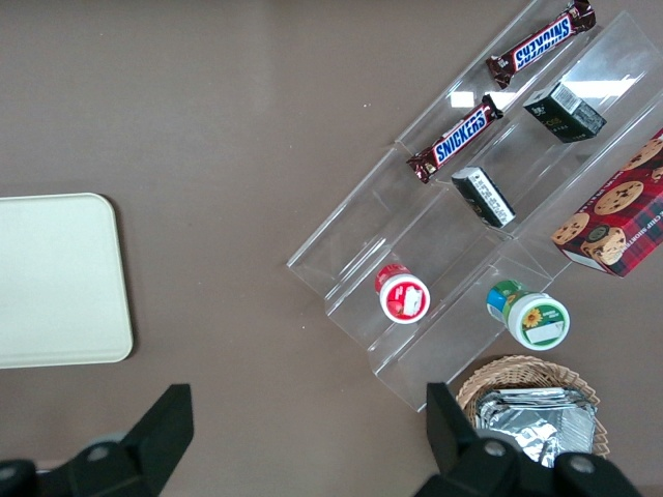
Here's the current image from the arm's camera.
> Point (396, 46) — depth (millimeters)?
551
> camera to point (272, 36) distance pls
In millimeters, please.
552
> Estimate the true distance between point (349, 196) and point (272, 36). In millimeters, please.
236
> Quick one: depth of point (212, 59) (millimeters)?
556
> What is the Euclidean distance between point (347, 68) and point (335, 379) (millimeters)?
449
> Tell me the distance between point (218, 134) and point (396, 46). In millimeters, please.
269
